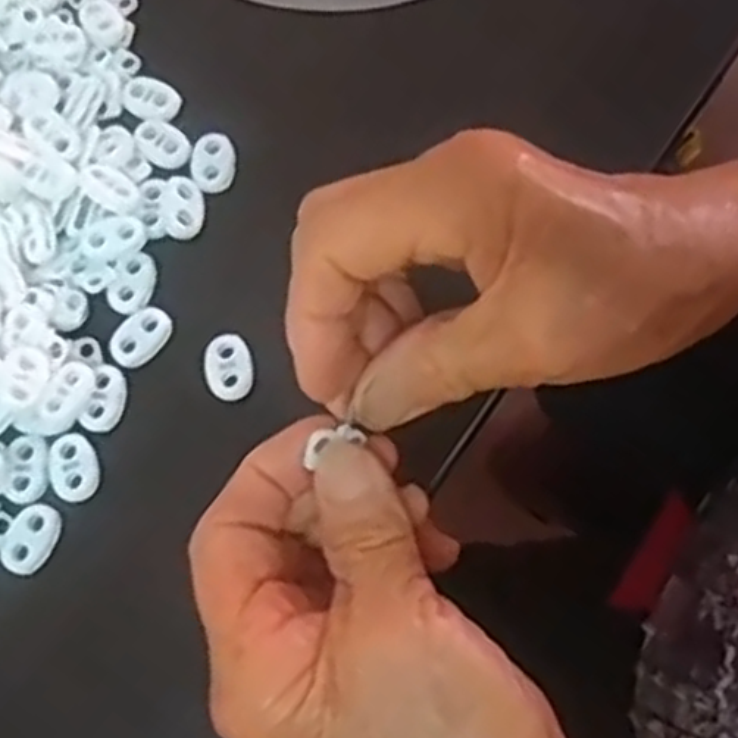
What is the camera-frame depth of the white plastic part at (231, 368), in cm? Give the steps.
Edges: (228, 333), (228, 403)
Actual size parallel to the image plane ~ 2.4 cm
Apparent size = 403 - 333 = 70 px
Focal length ~ 990 px
Distance from the camera = focal length * actual size / apparent size = 990 * 2.4 / 70 = 33.9 cm
